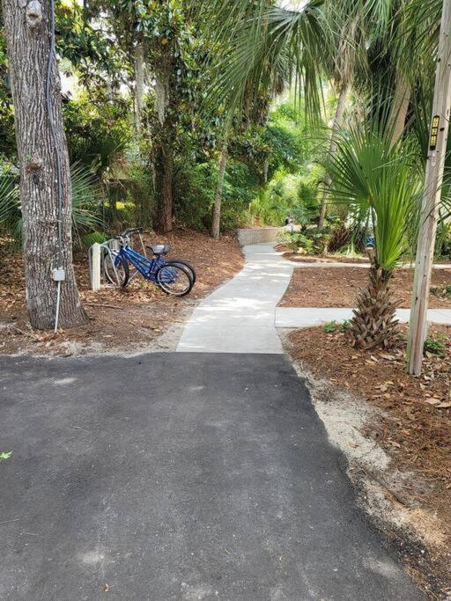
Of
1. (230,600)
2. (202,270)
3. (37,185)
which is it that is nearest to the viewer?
(230,600)

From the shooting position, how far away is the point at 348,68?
4586 mm

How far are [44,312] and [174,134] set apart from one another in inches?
302

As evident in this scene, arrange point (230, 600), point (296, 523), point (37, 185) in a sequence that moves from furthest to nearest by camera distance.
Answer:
point (37, 185)
point (296, 523)
point (230, 600)

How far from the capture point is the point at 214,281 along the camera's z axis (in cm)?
882

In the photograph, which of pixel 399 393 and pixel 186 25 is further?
pixel 186 25

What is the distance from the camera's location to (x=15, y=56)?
4281 mm

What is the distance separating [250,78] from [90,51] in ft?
15.7

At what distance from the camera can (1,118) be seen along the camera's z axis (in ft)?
25.0

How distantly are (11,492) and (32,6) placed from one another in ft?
15.3

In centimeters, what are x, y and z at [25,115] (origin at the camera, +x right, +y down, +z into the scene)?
(-223, -206, 438)

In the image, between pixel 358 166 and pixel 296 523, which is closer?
pixel 296 523

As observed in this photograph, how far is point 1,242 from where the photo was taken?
7629 mm

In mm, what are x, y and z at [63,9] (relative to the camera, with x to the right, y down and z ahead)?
(-3119, -5626, 7605)

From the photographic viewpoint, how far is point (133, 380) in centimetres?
362

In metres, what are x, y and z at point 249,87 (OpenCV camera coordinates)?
(0.26, -2.33, 4.31)

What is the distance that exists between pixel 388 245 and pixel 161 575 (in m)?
3.22

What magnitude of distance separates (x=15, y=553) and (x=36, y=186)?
3841 mm

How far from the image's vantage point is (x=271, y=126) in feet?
66.7

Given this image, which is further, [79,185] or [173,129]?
[173,129]

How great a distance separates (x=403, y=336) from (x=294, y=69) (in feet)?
11.1

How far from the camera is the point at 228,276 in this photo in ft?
31.2

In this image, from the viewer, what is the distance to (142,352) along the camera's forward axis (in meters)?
4.38
